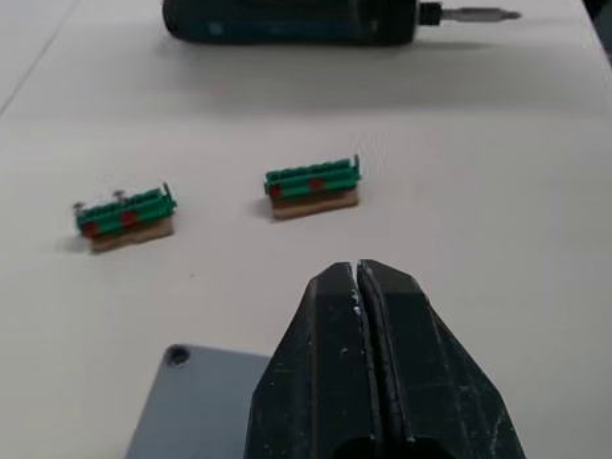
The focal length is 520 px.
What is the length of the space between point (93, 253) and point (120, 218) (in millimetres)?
24

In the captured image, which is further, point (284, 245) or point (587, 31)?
point (587, 31)

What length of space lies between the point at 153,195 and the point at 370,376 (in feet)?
0.716

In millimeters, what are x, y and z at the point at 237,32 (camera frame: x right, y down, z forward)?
(-48, -137, 363)

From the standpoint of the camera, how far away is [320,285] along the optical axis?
80 mm

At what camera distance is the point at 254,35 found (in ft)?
1.194

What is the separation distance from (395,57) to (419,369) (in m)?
0.323

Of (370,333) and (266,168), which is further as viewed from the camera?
(266,168)

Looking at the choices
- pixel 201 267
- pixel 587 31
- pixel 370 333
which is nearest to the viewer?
pixel 370 333

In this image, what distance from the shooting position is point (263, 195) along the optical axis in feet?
0.921

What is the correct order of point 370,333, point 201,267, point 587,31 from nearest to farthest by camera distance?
point 370,333
point 201,267
point 587,31

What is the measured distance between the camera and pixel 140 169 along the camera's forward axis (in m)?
0.300

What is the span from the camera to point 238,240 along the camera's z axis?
262mm

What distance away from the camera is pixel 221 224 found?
0.270m

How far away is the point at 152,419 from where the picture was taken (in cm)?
15.1

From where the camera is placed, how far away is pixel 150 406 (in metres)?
0.153

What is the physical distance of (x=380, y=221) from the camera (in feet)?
0.865

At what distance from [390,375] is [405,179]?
22.6cm

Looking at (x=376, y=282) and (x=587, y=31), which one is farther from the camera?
(x=587, y=31)

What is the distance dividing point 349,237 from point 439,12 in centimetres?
19.5

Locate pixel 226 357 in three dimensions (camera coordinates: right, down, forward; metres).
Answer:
(-0.025, 0.040, 0.162)

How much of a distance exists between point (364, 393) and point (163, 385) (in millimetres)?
111

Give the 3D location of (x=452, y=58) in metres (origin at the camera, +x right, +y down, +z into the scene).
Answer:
(0.098, -0.114, 0.350)
